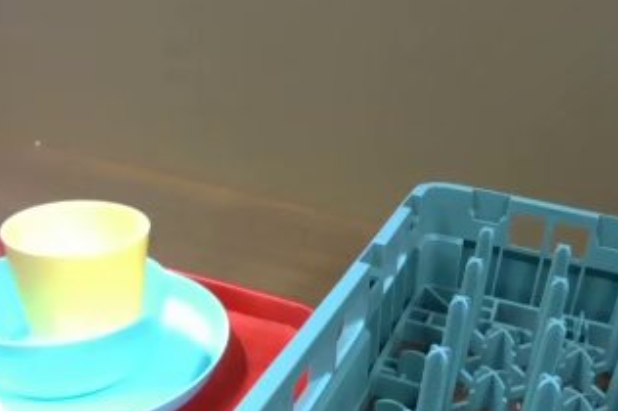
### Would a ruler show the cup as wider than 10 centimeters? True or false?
false

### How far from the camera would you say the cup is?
36.7 centimeters

